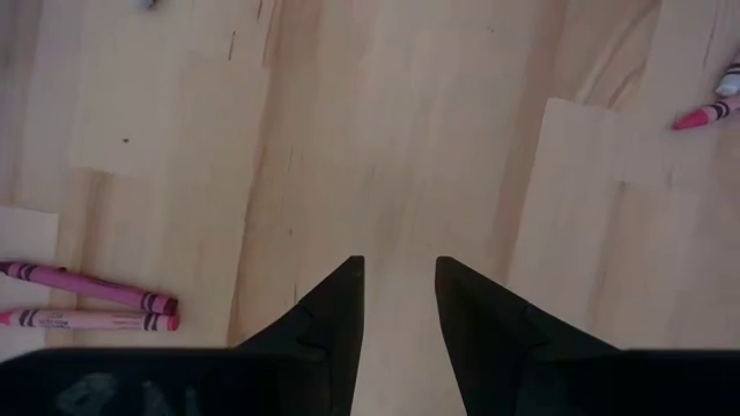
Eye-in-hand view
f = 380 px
side offset the red crayon at (715,111)	right 15.9 cm
distance, fingertips to the magenta crayon at (54,277)	18.7 cm
tool-frame up/down offset to the red crayon at (715,111)	up 3.9 cm
distance camera to the red crayon at (715,111)	18.4 cm
